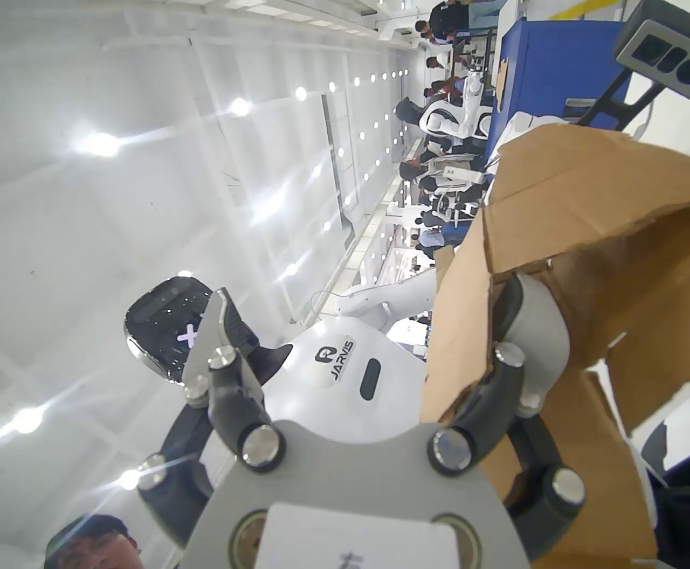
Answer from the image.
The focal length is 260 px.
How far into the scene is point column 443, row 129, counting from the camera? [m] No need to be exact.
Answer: 2.0 m
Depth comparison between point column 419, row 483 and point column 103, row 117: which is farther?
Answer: Point column 103, row 117
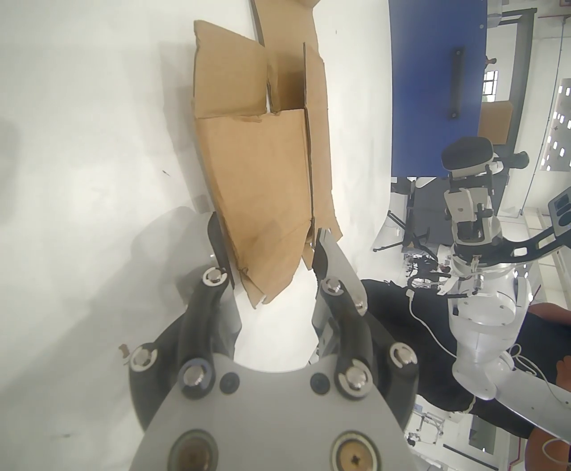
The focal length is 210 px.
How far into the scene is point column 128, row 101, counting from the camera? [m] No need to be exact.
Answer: 0.1 m
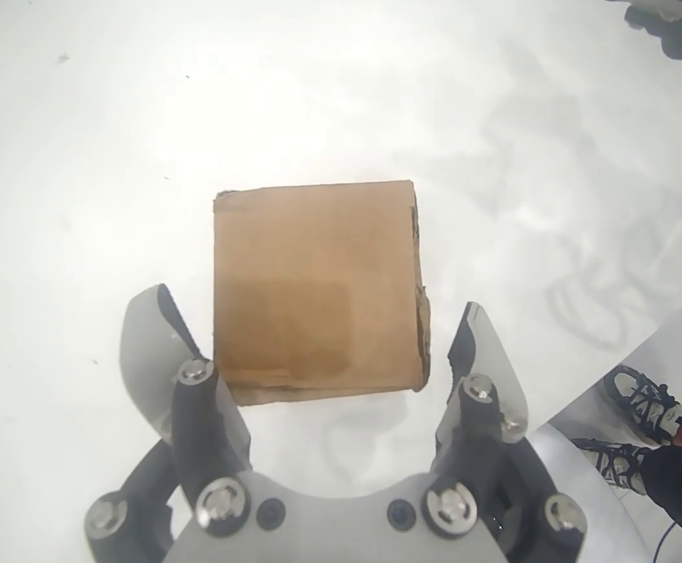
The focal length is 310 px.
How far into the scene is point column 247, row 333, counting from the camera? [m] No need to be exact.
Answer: 0.1 m
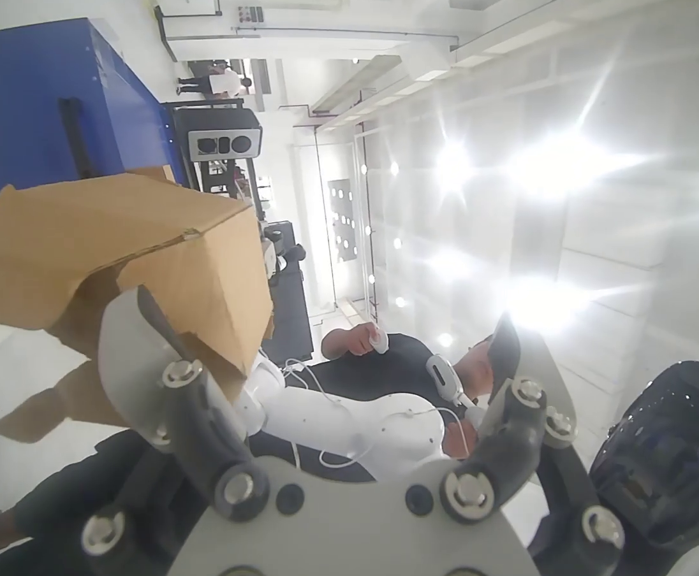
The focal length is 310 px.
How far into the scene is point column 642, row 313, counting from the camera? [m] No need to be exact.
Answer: 3.8 m
